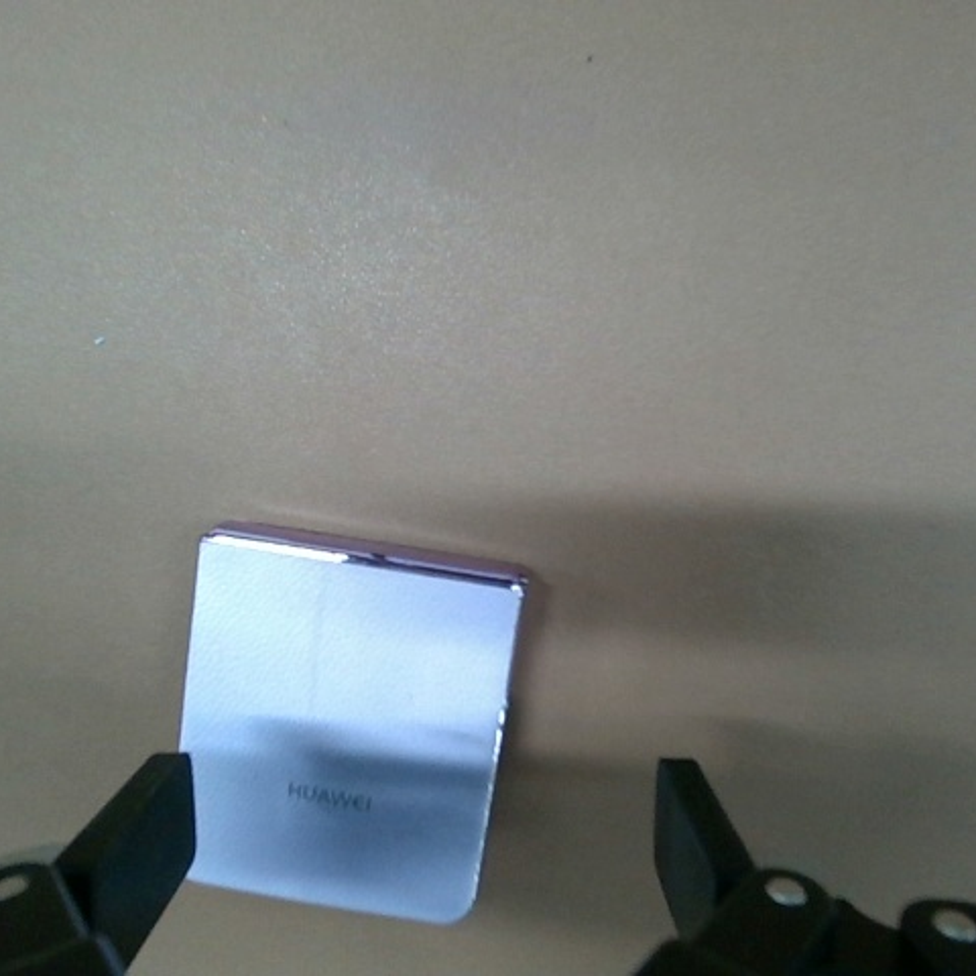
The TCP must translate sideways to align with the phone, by 0.02 m to the left.
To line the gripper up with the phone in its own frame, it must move 0.02 m up.
